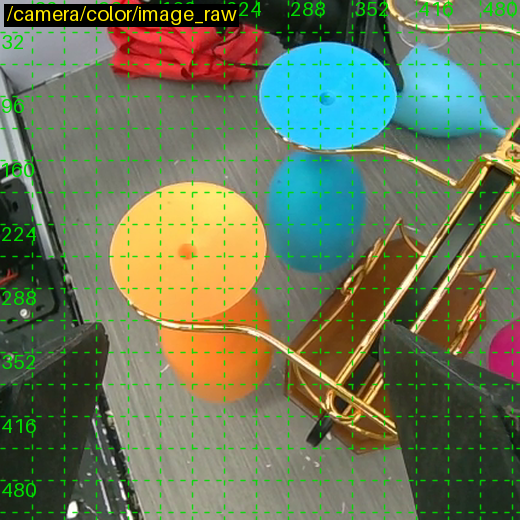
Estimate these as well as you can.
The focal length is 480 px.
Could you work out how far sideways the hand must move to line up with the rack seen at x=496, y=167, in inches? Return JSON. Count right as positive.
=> {"right_in": 4.6}
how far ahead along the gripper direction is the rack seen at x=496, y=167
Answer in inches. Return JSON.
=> {"value_in": 3.8}
